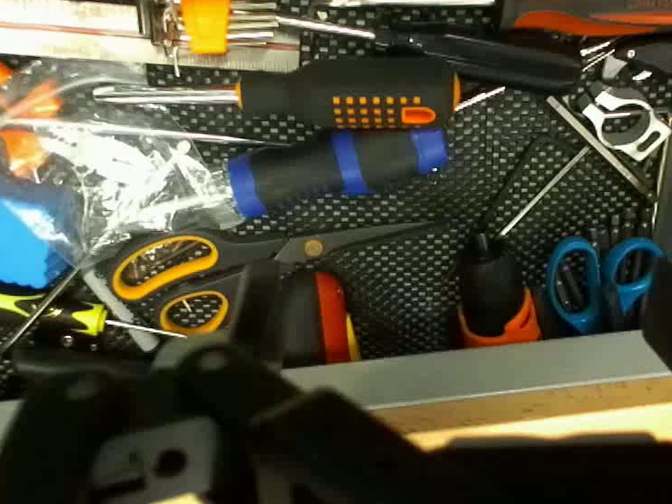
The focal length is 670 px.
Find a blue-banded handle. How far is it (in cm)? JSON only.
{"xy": [342, 172], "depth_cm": 33.9}
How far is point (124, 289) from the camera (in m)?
0.369
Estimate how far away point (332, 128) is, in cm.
34.0
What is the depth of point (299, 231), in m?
0.384
